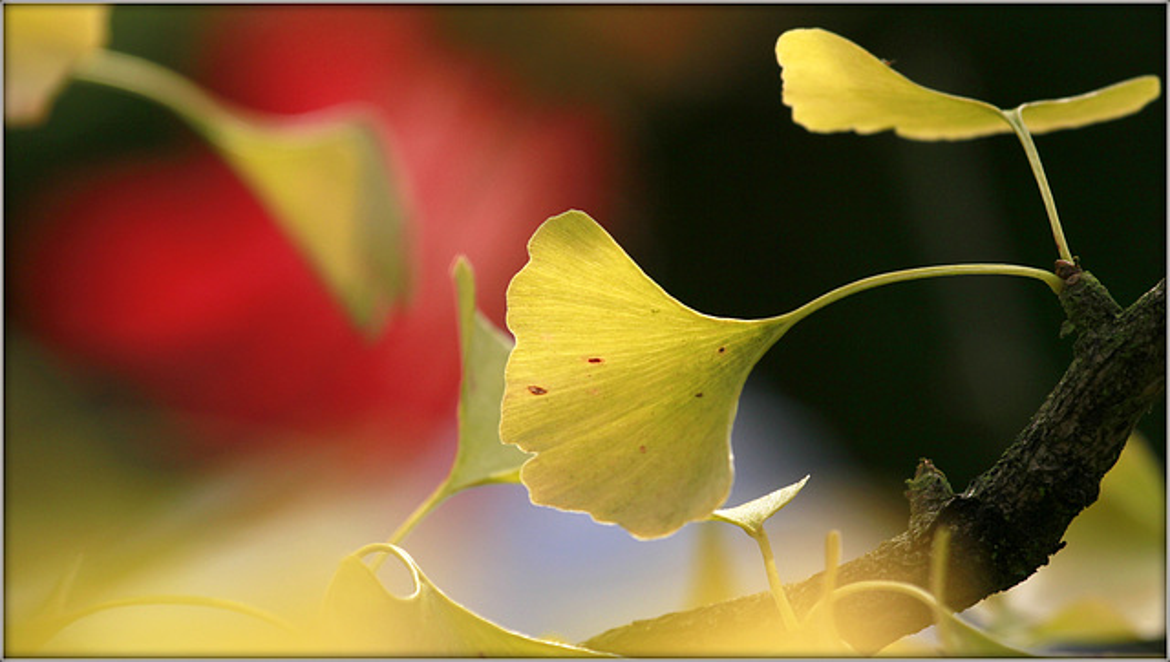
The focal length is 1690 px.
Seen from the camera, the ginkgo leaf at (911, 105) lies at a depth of 32.9 cm.
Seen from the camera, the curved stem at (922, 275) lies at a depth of 28.4 cm.
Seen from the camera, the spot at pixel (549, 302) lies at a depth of 28.3 cm.
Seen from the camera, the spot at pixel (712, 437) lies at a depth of 27.2 cm.
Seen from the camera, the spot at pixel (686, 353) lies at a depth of 28.4 cm.
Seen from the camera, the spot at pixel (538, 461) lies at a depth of 27.8 cm.
